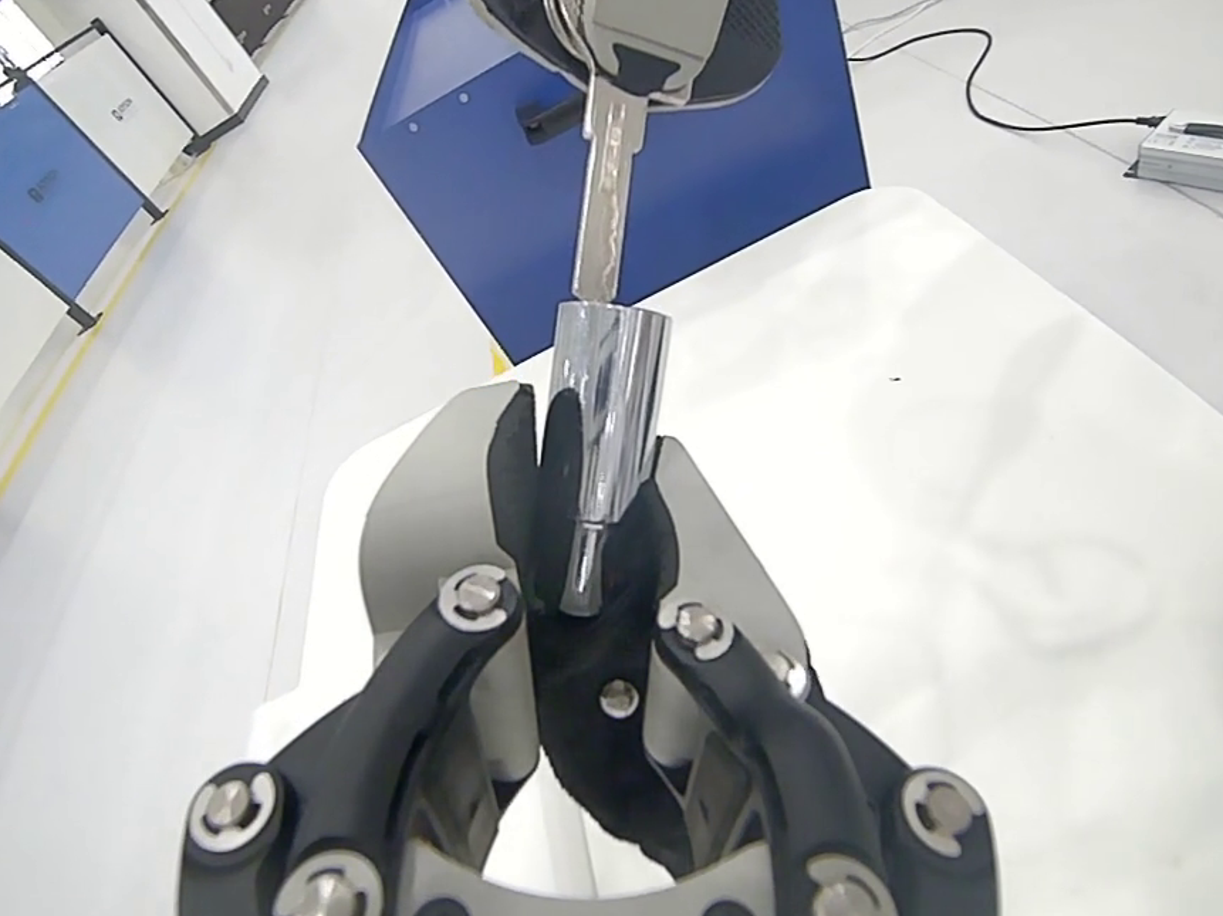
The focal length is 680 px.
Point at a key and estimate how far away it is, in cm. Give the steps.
Pixel: (607, 192)
Endpoints: (600, 303), (617, 90)
Apparent size = √((617 − 600)² + (303 − 90)²) = 214 px
Real size ≈ 3.5 cm
Distance from the camera = focal length × real size / apparent size = 680 × 3.5 / 214 = 11.1 cm
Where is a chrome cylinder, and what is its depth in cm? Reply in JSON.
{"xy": [614, 401], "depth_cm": 10.8}
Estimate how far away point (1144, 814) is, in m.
0.256
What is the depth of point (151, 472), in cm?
225.1
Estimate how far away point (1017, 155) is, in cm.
146.6
